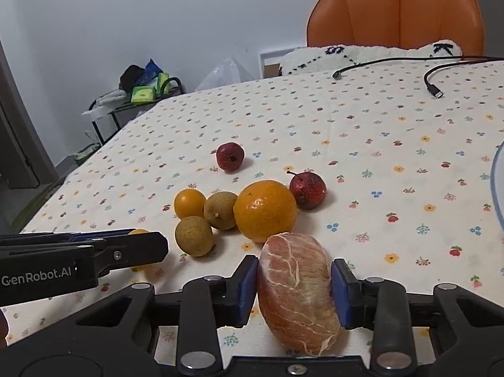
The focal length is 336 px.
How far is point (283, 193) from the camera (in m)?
0.198
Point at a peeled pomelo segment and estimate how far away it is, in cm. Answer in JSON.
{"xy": [298, 291], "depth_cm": 11.7}
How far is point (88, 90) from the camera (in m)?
1.968
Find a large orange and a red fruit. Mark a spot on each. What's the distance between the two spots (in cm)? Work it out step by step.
Large orange: pixel (264, 209), depth ≈ 18.9 cm
Red fruit: pixel (308, 190), depth ≈ 21.9 cm
Offset in the image plane ≈ 2.8 cm
Depth offset = 21.9 − 18.9 = 3.0 cm
Distance = √(offset in the image plane² + depth offset²) = √(2.8² + 3.0²) = 4.1 cm
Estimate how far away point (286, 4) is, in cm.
151.3
